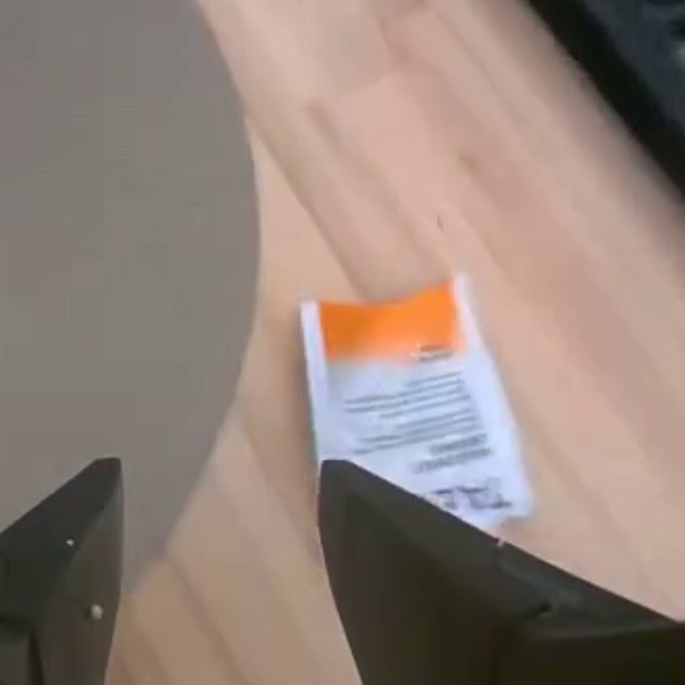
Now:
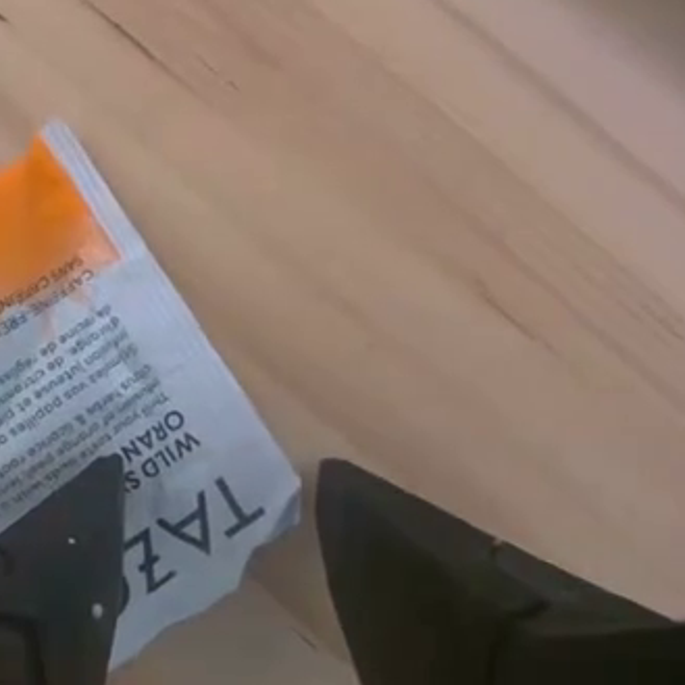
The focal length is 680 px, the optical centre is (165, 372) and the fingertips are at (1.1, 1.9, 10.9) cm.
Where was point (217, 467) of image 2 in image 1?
[496, 470]
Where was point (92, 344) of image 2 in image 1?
[449, 386]
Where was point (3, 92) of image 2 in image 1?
[428, 250]
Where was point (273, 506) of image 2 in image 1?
[517, 502]
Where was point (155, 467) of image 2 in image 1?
[464, 458]
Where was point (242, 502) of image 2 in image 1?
[503, 494]
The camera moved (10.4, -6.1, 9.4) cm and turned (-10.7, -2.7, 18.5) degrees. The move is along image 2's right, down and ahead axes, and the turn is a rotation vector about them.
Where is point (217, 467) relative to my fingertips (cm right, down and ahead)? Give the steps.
Same point in image 1: (496, 470)
Lens distortion: small
Corrected for the turn = (496, 470) rotated by (10.7, 2.7, -18.5) degrees = (532, 227)
Disparity in x = 532 - 217 = 315 px
Pixels from centre = 532 - 165 = 367 px
Depth = (focal length * move right - pixels from centre * move ahead) / disparity = (680 * 10.4 - 367 * 9.4) / 315 = (7072 - 3449.8) / 315 = 3622.2 / 315 = 11.5 cm
Right of the camera = (x - centre x) * depth / focal length = (217 - 165) * 11.5 / 680 = 0.9 cm
Down from the camera = (y - centre y) * depth / focal length = (467 - 372) * 11.5 / 680 = 1.6 cm
From the fingertips = (right, down, depth) - fingertips = (0.9, 1.6, 11.5) - (1.1, 1.9, 10.9) = (-0.2, -0.3, 0.6) cm
If I closed now, would that point be between the fingertips? maybe
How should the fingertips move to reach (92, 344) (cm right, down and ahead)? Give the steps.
Same point in image 1: (449, 386)
Lens distortion: small
Corrected for the turn = (449, 386) rotated by (10.7, 2.7, -18.5) degrees = (463, 158)
Disparity in x = 463 - 92 = 371 px
Pixels from centre = 463 - 165 = 298 px
Depth = (focal length * move right - pixels from centre * move ahead) / disparity = (680 * 10.4 - 298 * 9.4) / 371 = (7072 - 2801.2) / 371 = 4270.8 / 371 = 11.5 cm
Right of the camera = (x - centre x) * depth / focal length = (92 - 165) * 11.5 / 680 = -1.2 cm
Down from the camera = (y - centre y) * depth / focal length = (344 - 372) * 11.5 / 680 = -0.5 cm
From the fingertips = (right, down, depth) - fingertips = (-1.2, -0.5, 11.5) - (1.1, 1.9, 10.9) = (-2.3, -2.4, 0.6) cm
If I closed now, would that point be between the fingertips? no
